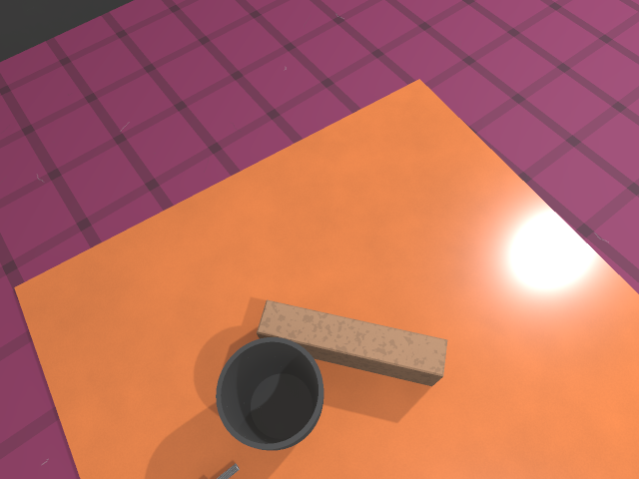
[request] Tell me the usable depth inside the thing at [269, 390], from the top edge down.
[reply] 50 mm
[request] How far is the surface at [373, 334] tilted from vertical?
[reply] 90°
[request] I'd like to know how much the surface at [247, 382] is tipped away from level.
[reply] 81°
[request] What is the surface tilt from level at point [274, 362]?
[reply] 82°
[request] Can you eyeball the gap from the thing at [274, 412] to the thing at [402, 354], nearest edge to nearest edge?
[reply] 5 mm
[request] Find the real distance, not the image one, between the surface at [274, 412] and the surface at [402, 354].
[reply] 76 mm
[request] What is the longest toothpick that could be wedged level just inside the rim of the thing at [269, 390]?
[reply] 43 mm
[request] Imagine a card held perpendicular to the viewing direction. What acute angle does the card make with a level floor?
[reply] 27°
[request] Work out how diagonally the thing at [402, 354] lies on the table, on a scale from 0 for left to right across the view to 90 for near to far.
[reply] 13°
